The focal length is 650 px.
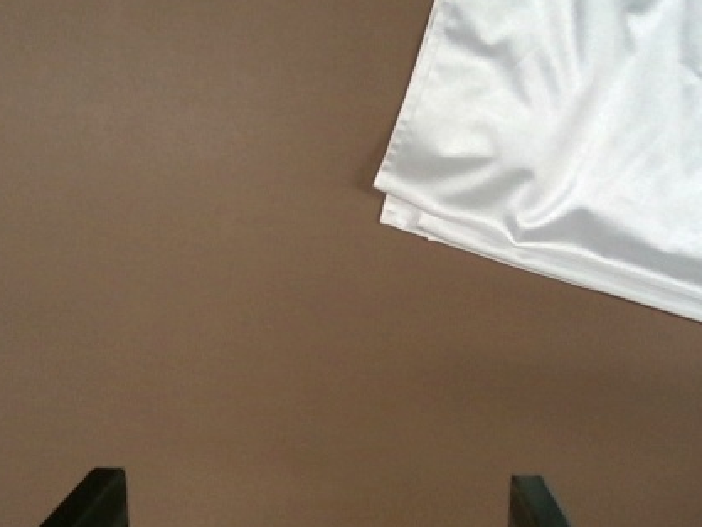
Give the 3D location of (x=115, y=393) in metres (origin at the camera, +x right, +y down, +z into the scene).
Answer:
(-0.222, 0.122, 0.619)

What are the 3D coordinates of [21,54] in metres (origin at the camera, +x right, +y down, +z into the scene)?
(-0.296, -0.187, 0.583)

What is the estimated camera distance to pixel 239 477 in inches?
24.63

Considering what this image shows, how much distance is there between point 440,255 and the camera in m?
0.595

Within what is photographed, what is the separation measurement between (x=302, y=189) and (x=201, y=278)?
4.90 inches

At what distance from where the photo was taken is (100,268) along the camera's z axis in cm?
60.5

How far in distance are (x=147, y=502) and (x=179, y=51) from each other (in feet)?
1.394

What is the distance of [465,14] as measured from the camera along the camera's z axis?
0.568 meters

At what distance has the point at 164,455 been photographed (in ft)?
2.050

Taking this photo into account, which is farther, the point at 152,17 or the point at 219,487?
the point at 219,487

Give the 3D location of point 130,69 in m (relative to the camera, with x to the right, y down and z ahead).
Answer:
(-0.197, -0.173, 0.583)

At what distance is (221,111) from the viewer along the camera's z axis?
586 mm

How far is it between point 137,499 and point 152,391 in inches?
4.29

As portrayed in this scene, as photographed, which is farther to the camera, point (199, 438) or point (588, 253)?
point (199, 438)

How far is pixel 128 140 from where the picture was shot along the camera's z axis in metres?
0.590

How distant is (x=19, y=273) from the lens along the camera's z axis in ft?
1.991

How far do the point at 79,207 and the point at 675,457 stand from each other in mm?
604

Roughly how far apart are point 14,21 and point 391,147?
355 millimetres

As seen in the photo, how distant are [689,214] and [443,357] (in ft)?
0.844

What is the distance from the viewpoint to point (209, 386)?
615 mm
